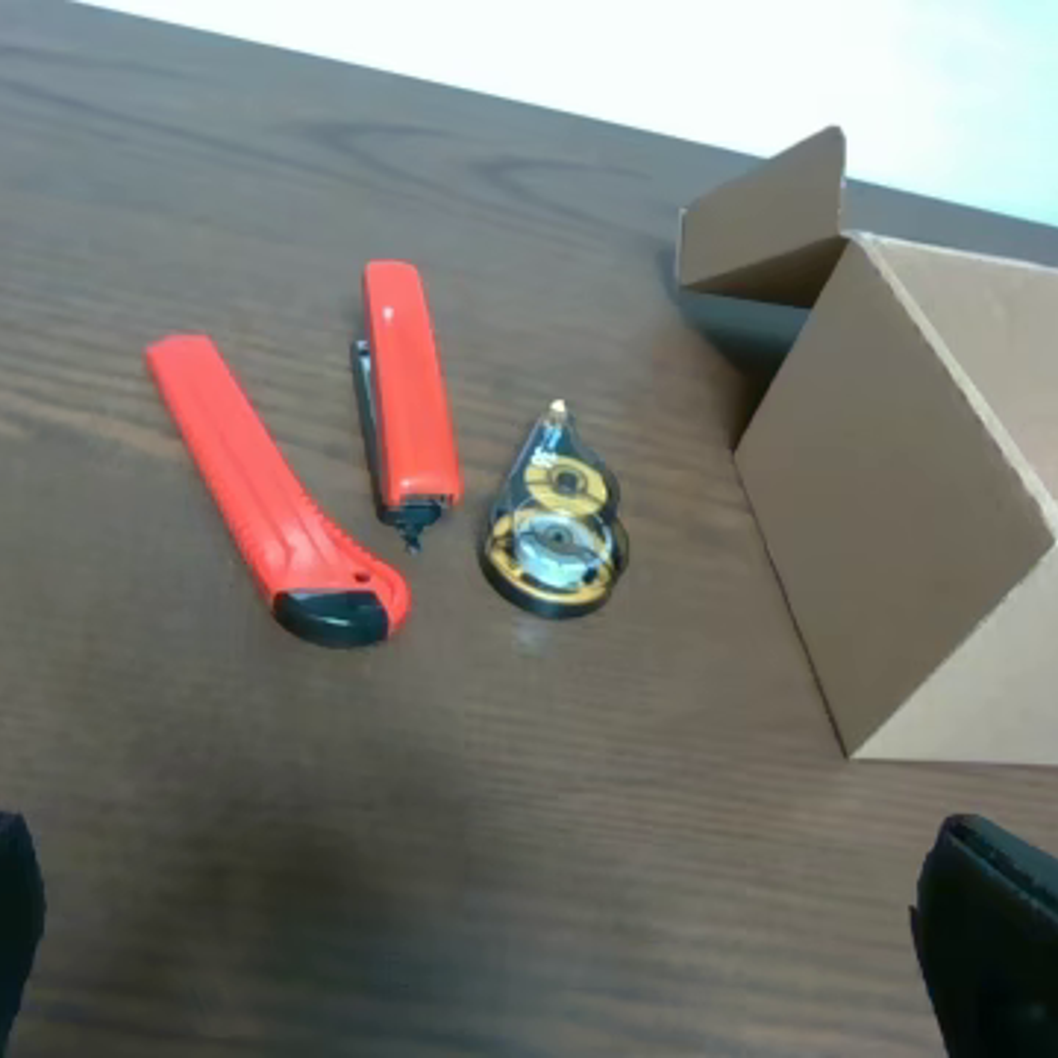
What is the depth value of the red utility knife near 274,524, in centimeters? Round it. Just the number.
28
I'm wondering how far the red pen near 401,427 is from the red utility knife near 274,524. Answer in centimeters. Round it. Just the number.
5
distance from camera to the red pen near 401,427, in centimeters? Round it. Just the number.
29
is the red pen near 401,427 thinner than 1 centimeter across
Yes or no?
no
